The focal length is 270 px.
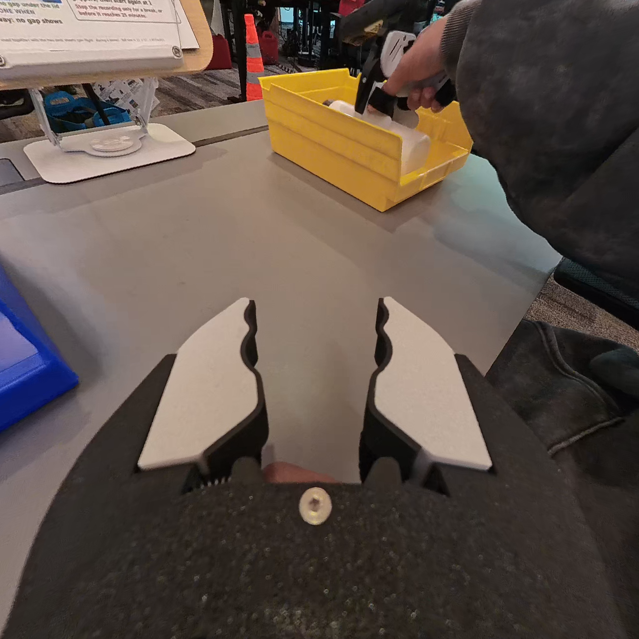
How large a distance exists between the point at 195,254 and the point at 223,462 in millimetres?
298

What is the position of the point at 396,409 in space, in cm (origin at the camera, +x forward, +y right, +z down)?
(7.2, 2.1, 2.4)

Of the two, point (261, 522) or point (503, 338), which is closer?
point (261, 522)

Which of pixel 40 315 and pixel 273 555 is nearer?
pixel 273 555

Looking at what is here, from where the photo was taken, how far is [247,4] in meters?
2.038

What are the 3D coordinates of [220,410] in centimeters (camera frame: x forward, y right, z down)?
(7.1, -2.6, 2.4)

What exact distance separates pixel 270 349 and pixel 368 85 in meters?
0.394

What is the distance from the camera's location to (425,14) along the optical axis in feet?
1.128

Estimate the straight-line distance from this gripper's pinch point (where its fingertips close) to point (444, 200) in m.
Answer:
0.403

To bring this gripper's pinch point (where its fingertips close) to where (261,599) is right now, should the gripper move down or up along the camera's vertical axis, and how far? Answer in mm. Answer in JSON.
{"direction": "down", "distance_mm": 51}

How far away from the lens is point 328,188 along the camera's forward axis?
0.434 metres

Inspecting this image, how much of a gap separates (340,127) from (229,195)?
7.15 inches

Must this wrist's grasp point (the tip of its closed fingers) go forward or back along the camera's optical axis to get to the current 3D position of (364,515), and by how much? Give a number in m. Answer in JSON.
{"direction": "back", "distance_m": 0.095}

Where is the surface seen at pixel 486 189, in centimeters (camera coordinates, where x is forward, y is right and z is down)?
(47.3, 29.4, -23.0)

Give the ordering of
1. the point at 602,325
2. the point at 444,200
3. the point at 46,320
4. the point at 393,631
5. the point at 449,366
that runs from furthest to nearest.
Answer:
the point at 602,325, the point at 444,200, the point at 46,320, the point at 449,366, the point at 393,631

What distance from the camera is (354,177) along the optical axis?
395 millimetres

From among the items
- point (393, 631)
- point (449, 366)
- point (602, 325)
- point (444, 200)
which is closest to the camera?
point (393, 631)

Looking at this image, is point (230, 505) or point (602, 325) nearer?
point (230, 505)

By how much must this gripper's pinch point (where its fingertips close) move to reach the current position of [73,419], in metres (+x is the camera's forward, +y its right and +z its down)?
(0.051, -0.177, 0.082)

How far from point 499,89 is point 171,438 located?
1.149ft

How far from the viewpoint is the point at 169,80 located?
3.003 meters

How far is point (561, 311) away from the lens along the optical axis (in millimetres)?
1275

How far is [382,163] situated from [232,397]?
1.207ft

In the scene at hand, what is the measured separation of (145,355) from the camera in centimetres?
22.9

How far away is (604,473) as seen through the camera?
0.196 m

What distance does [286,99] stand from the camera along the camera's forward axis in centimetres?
40.1

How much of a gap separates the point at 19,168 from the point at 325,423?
22.70 inches
